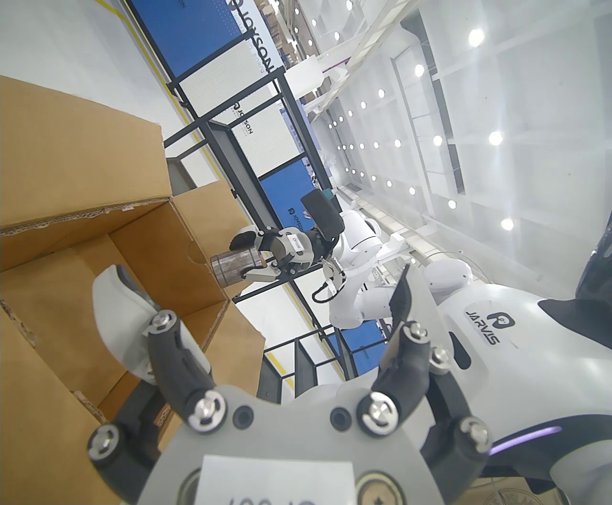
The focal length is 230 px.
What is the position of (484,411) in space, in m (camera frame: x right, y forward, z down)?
(0.255, 0.283, 0.205)

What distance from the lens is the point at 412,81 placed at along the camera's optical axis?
15.226 ft

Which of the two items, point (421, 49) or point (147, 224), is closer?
point (147, 224)

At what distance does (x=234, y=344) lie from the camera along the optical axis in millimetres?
402

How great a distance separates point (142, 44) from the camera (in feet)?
7.361

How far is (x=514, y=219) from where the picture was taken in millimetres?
4305

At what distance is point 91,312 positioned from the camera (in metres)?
0.345

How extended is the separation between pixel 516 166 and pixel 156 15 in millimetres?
5824

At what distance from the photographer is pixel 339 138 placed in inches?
265.58

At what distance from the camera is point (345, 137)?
265.82 inches

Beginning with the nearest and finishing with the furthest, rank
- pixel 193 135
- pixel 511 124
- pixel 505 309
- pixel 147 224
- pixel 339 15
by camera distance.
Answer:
pixel 505 309 < pixel 147 224 < pixel 193 135 < pixel 511 124 < pixel 339 15

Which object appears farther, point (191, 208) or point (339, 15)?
point (339, 15)

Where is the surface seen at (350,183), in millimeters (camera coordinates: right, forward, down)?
(1820, 7196, -2292)

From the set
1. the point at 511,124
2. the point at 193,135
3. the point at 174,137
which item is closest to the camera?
the point at 174,137

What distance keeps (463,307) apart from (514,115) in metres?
5.231

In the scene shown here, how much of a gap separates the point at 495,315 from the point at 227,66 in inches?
129.40

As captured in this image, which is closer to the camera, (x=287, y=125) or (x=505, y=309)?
(x=505, y=309)

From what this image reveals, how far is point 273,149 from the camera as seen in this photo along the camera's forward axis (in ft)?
9.407

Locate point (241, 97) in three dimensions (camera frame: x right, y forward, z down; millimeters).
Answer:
(-189, 822, -585)

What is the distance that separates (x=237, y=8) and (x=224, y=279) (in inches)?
129.37

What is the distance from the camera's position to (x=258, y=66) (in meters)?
2.521

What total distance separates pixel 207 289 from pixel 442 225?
664.2 cm

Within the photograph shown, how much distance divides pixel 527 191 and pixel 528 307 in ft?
17.697
